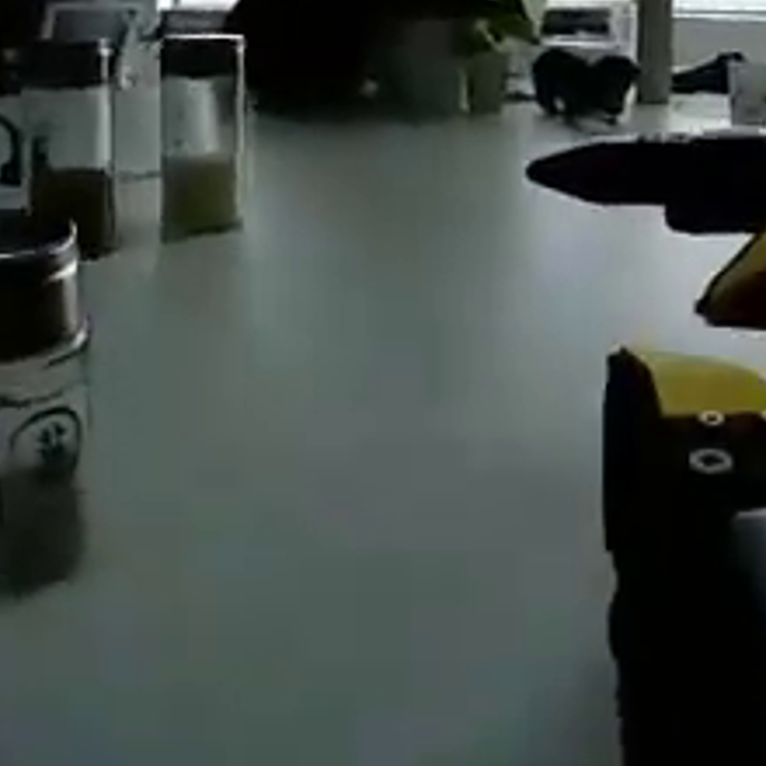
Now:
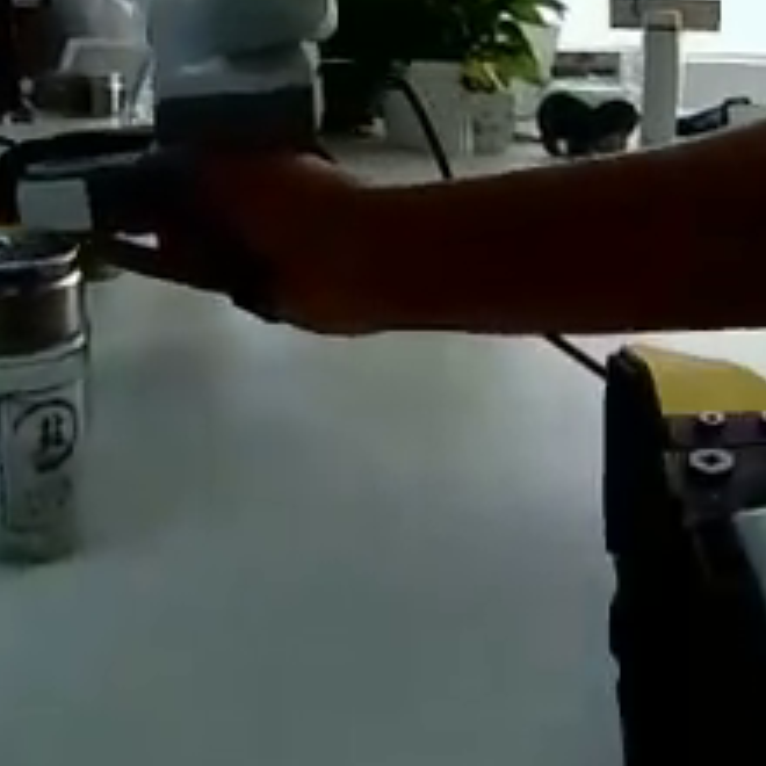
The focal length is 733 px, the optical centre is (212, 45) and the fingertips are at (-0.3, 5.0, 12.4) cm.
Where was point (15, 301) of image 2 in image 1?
[11, 298]
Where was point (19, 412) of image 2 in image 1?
[17, 422]
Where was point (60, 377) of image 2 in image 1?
[61, 382]
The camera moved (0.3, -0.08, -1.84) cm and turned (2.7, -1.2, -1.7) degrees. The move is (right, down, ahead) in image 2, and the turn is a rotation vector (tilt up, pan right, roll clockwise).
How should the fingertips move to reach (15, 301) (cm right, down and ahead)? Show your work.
Same point in image 1: (11, 298)
Lens distortion: noticeable, but triangulation still works here
With the camera's turn undone = (11, 298) rotated by (-2.7, 1.2, 1.7) degrees = (16, 330)
Parallax in y = 330 − 301 = 29 px
Pixels from centre = 330 − 45 = 285 px
Depth = (focal length × move down − pixels from centre × move ahead) ÷ parallax = (733 × (-0.08) − 285 × (-1.84)) ÷ 29 = (-58.64 − (-524.4)) ÷ 29 = 465.76 ÷ 29 = 16.1 cm
Right of the camera ≈ -4.6 cm
Down from the camera ≈ 6.0 cm
Offset = (right, down, depth) − fingertips = (-4.6, 6.0, 16.1) − (-0.3, 5.0, 12.4) = (-4.3, 1.0, 3.7) cm
Would the fingertips close on that exact spot? no
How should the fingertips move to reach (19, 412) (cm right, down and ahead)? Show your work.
Same point in image 1: (17, 422)
Lens distortion: noticeable, but triangulation still works here
With the camera's turn undone = (17, 422) rotated by (-2.7, 1.2, 1.7) degrees = (17, 459)
Parallax in y = 459 − 412 = 47 px
Pixels from centre = 459 − 45 = 414 px
Depth = (focal length × move down − pixels from centre × move ahead) ÷ parallax = (733 × (-0.08) − 414 × (-1.84)) ÷ 47 = (-58.64 − (-761.76)) ÷ 47 = 703.12 ÷ 47 = 15.0 cm
Right of the camera ≈ -4.5 cm
Down from the camera ≈ 8.5 cm
Offset = (right, down, depth) − fingertips = (-4.5, 8.5, 15.0) − (-0.3, 5.0, 12.4) = (-4.2, 3.5, 2.6) cm
Would the fingertips close on that exact spot? no
